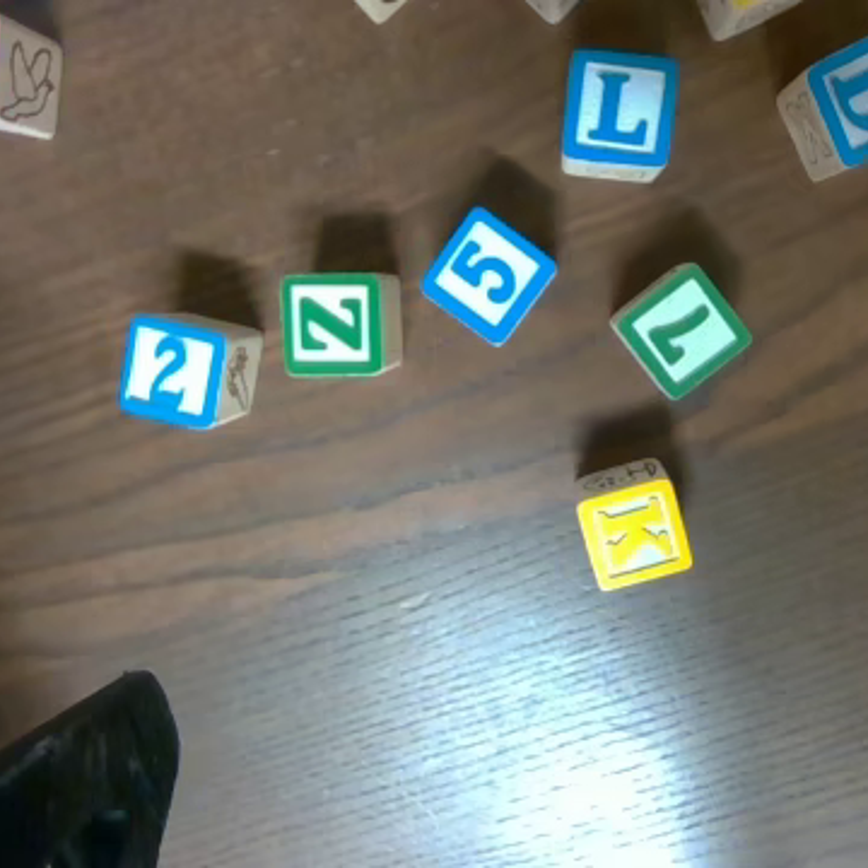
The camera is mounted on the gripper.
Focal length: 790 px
Q: I'm wondering whether the yellow-topped cube is less wide than 10 millimetres. (yes/no)
A: no
